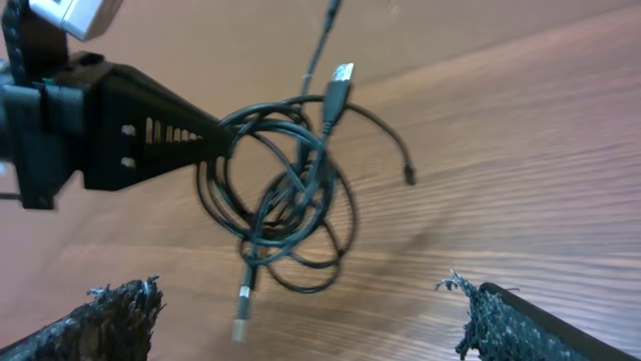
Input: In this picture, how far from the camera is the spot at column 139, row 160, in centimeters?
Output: 19.6
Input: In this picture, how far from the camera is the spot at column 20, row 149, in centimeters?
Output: 15.3
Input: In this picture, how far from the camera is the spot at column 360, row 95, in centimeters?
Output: 61.7
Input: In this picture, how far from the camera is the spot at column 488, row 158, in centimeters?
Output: 37.7
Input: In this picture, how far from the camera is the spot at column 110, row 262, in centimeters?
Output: 66.0
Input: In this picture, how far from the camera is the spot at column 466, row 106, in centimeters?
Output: 45.4
